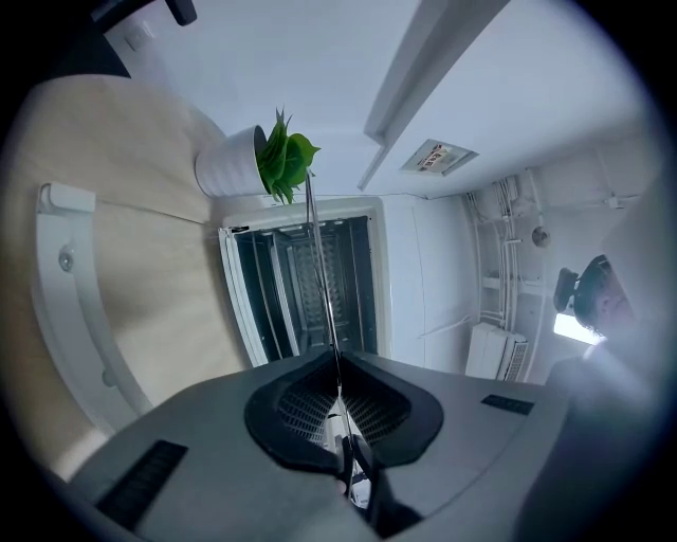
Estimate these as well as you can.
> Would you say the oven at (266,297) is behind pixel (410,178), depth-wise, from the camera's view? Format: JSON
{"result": false}
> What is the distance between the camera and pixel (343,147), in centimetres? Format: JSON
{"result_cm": 94.8}
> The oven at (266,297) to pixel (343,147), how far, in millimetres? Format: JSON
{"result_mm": 1123}
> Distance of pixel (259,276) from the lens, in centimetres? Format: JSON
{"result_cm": 28.9}
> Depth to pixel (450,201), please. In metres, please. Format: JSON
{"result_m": 1.843}
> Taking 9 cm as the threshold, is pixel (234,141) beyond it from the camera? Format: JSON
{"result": true}
